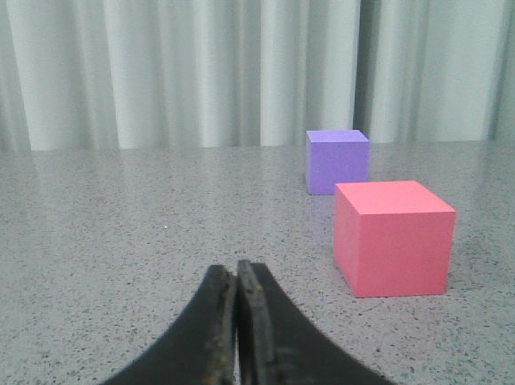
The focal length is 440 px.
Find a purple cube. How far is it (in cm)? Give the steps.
Position in the image: (336, 160)
Edges: (306, 162), (368, 162)
Size in pixels = 368 - 306 = 62 px
True size: about 6.4 cm
Distance from the camera = focal length * true size / size in pixels = 440 * 6.4 / 62 = 45.4 cm
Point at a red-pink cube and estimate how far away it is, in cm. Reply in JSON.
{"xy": [392, 236], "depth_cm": 27.6}
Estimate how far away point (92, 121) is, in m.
0.729
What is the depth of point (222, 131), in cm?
70.7
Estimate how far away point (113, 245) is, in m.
0.374
